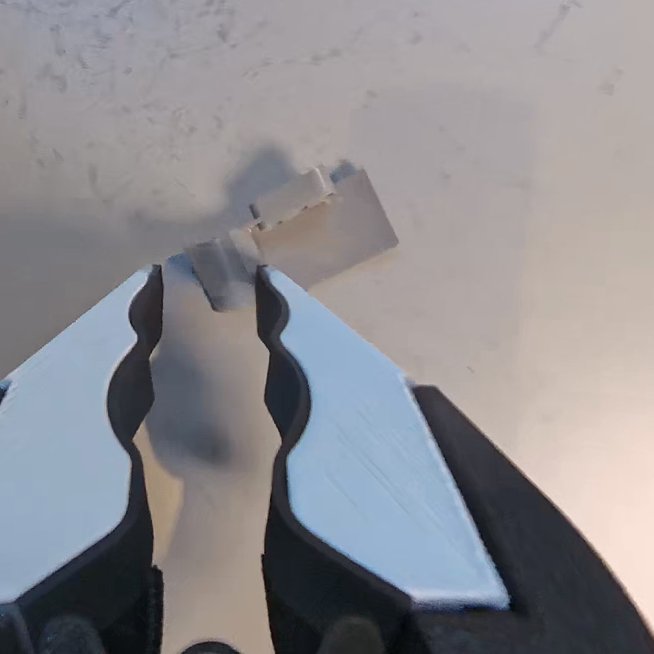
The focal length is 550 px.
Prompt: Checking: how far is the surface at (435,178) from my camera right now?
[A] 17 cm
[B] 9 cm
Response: A

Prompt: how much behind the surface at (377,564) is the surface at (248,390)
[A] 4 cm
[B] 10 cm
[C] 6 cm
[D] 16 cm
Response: B

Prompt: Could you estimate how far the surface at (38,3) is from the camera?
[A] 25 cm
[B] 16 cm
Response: B

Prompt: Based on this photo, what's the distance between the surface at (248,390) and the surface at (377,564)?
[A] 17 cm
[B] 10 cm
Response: B

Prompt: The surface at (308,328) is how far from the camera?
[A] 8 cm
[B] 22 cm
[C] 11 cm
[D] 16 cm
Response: C

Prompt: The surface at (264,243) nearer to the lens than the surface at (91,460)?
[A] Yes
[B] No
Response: B

